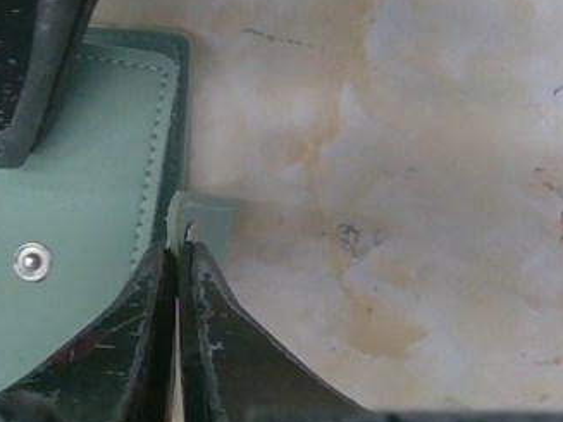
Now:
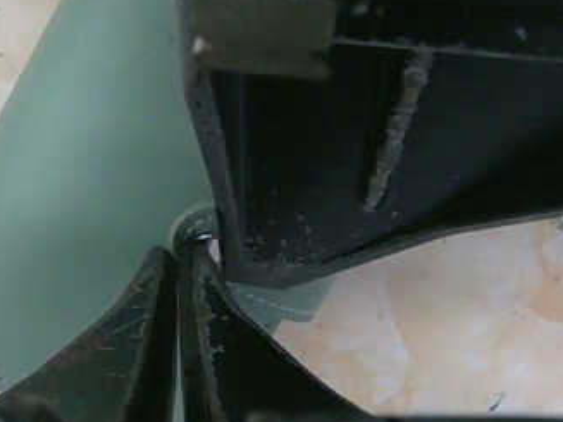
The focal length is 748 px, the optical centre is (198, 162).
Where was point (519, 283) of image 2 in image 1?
[328, 316]
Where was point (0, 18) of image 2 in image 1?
out of view
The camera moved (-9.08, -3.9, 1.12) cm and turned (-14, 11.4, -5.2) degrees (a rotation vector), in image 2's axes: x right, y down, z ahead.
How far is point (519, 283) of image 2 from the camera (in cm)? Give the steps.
Same point in image 1: (328, 316)
Lens distortion: small
With the camera's turn undone = (328, 316) rotated by (14, -11.4, 5.2) degrees = (170, 134)
Parallax in x = 170 - 519 = -349 px
Pixels from centre = 170 - 198 = -28 px
Depth = (focal length * move right - pixels from centre * move ahead) / parallax = (748 * (-9.08) - (-28) * 1.12) / (-349) = (-6791.84 - (-31.36)) / (-349) = -6760.48 / (-349) = 19.4 cm
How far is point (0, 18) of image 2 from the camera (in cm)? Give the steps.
Same point in image 1: out of view, so can't triangulate
Depth by eye ~ 15.3 cm
